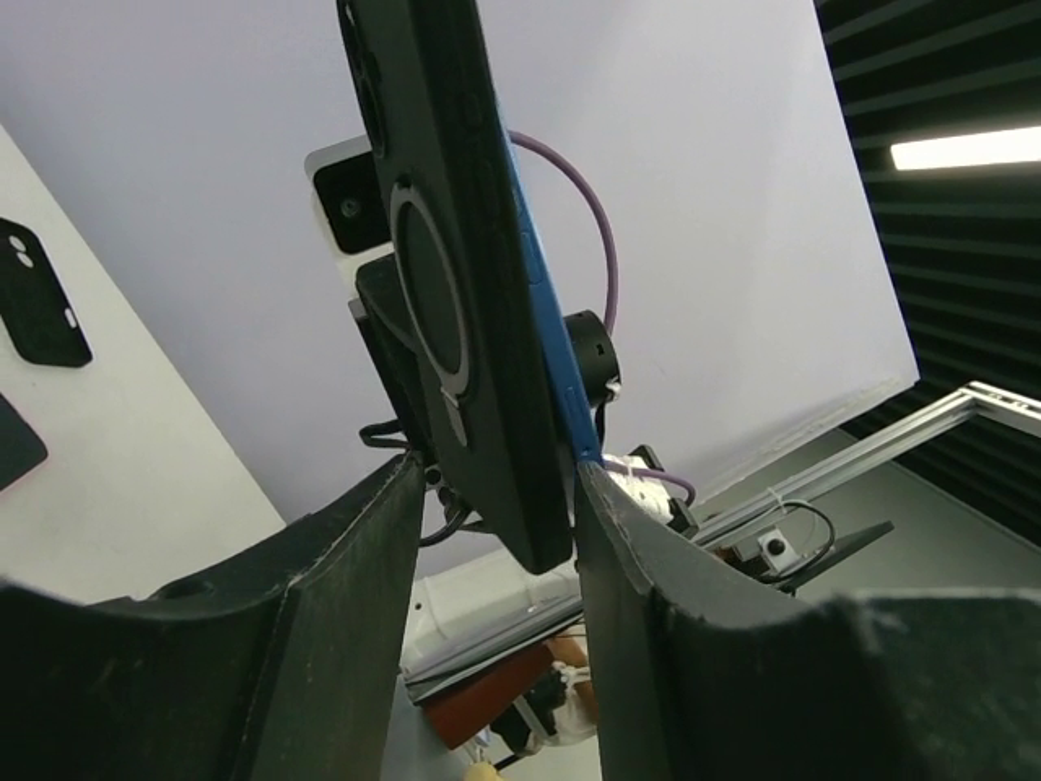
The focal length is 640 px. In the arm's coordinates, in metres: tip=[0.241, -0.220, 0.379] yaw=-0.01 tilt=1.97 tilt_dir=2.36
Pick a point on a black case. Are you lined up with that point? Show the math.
Black case: at (417, 57)
Spot straight below the gripper: (495, 471)
Offset right in the image ≈ -0.074 m
Offset up in the image ≈ -0.035 m (as if seen from straight overhead; perspective puts the point's pixel above the landing spot)
Image right, in the arm's axes = (cos(yaw), sin(yaw)) = (cos(-0.01), sin(-0.01)) = (1.000, -0.010)
Image up, in the arm's axes = (-sin(yaw), cos(yaw)) = (0.010, 1.000)
Move = offset right * image right + offset up * image up = -0.074 * (1.000, -0.010) + (-0.035) * (0.010, 1.000) = (-0.074, -0.034) m
New position = tip + move = (0.241, -0.220) + (-0.074, -0.034) = (0.167, -0.254) m
Length of the move = sqrt((-0.074)^2 + (-0.034)^2) = 0.081 m
Lined up (within 0.02 m)? 0.081 >= 0.02, so no
